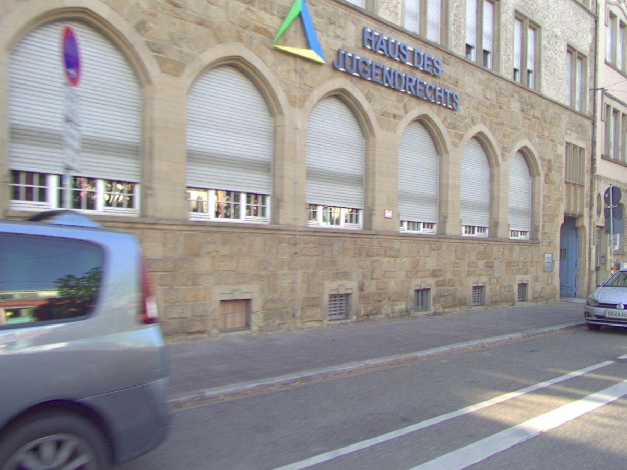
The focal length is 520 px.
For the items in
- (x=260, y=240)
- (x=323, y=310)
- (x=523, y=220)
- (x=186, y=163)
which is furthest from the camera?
(x=523, y=220)

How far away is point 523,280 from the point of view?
16322mm

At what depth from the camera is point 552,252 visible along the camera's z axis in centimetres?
1760

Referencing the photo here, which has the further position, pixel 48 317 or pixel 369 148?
pixel 369 148

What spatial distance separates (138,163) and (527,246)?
41.5 feet

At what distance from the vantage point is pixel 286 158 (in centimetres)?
984

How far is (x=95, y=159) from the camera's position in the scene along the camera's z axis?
7.63 meters

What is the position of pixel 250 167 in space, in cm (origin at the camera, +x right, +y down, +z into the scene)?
(-118, -119, 961)

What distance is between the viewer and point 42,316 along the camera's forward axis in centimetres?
270

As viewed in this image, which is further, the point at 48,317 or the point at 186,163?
the point at 186,163

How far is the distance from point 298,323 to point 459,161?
667cm

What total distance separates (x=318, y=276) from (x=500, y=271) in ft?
23.8

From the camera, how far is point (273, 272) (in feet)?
31.4

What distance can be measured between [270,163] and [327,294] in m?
2.78

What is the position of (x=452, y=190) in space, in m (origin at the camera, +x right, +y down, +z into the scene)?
(3.59, -1.11, 13.70)

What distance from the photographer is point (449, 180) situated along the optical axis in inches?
537

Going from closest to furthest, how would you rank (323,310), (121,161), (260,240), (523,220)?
(121,161)
(260,240)
(323,310)
(523,220)

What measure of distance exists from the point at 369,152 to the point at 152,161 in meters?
5.29

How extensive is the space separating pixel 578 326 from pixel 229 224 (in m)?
8.62

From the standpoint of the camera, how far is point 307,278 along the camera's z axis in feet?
33.3

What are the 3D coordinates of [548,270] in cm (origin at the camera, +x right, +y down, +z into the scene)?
(770, 114, 1750)

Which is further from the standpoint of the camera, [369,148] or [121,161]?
[369,148]

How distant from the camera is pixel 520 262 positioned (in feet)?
52.9
